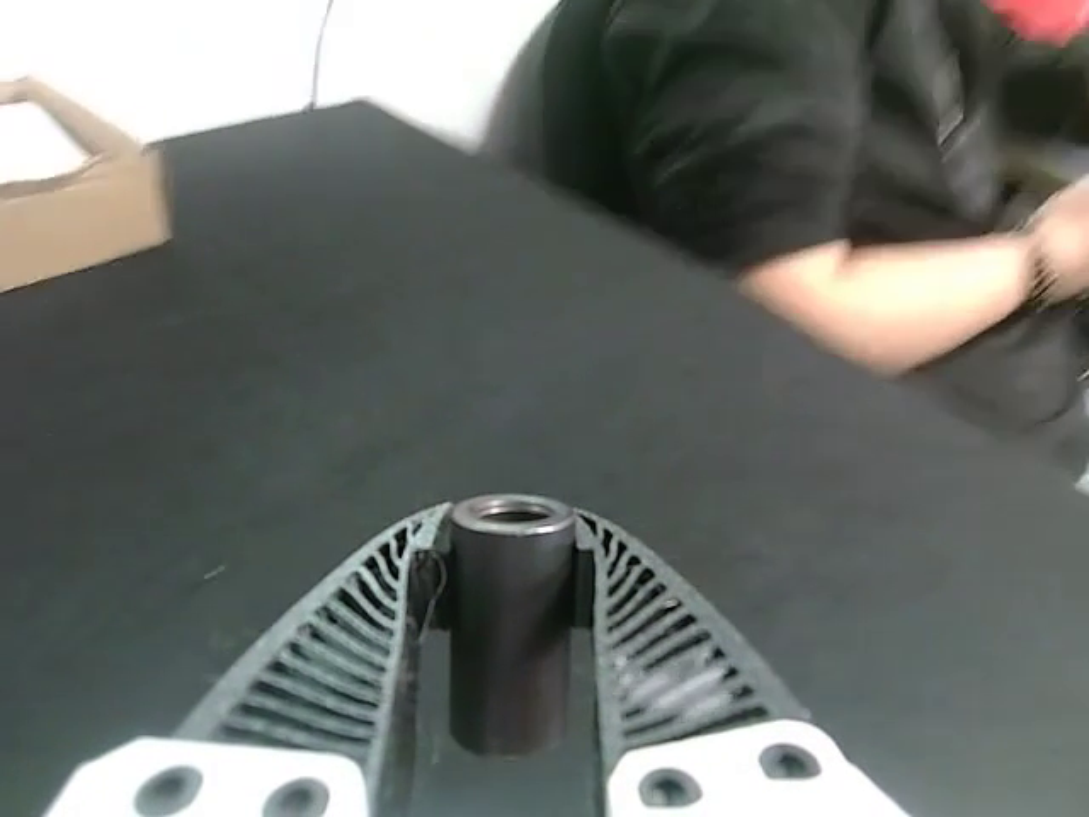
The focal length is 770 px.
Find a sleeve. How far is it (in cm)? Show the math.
Location: (513, 630)
Edge pixels: (503, 754), (514, 493)
Span in pixels = √((514 − 503)² + (754 − 493)²) = 261 px
Actual span ≈ 4.2 cm
Distance = focal length × actual span / span in pixels = 770 × 4.2 / 261 = 12.4 cm
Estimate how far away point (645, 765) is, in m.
0.077
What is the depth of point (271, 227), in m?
0.429
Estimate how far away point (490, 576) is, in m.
0.119
